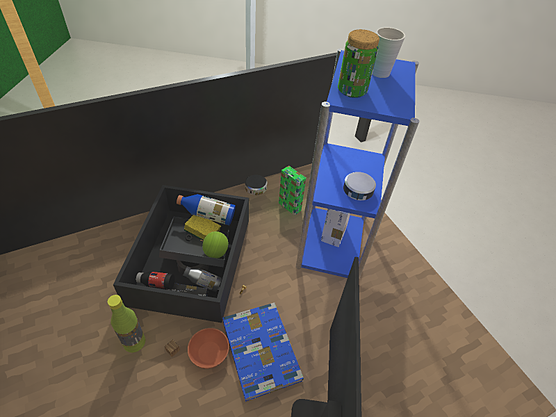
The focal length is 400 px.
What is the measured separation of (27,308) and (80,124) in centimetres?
56.6

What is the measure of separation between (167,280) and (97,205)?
52.3 centimetres

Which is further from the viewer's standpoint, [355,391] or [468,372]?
[468,372]

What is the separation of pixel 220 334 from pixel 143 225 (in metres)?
0.41

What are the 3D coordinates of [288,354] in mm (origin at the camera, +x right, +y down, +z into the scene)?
(28, 400, 1099)

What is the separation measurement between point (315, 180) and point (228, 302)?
0.48m

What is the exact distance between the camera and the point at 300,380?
107.0cm

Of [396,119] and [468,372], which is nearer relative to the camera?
[396,119]

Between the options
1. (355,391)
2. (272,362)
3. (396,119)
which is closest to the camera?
(355,391)

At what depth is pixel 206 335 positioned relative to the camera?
3.704 ft

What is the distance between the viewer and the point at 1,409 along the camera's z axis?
0.99m

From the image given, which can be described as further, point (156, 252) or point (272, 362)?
point (156, 252)

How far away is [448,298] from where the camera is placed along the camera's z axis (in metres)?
1.27

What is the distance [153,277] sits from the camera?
1.15 metres

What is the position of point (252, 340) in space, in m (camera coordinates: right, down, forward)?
(-0.071, 0.368, 1.121)

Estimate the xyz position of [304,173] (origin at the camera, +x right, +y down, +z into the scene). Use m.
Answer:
(0.109, -0.142, 1.630)

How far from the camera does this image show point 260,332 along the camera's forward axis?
1137mm

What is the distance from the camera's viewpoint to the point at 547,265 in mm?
2468

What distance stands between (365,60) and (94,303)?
39.46 inches

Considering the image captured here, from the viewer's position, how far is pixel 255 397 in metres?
1.04

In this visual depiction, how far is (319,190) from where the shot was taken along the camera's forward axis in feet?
3.66

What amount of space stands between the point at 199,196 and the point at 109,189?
1.270 feet

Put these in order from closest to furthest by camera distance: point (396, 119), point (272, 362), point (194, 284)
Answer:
point (396, 119)
point (272, 362)
point (194, 284)
